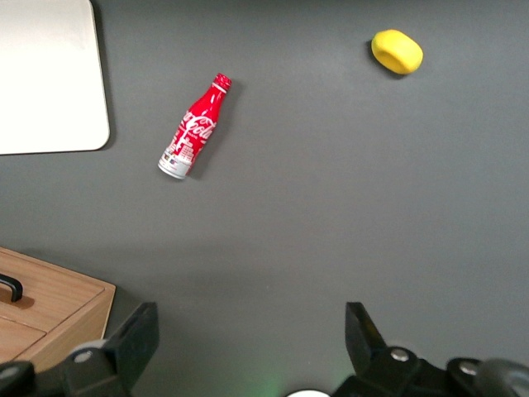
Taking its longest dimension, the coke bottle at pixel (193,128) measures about 19.1 centimetres.
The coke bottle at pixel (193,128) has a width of 5.1 centimetres.
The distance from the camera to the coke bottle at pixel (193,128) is 52.2 centimetres.
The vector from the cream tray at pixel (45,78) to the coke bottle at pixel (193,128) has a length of 29.8 centimetres.
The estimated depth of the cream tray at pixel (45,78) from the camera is 56.5 centimetres.
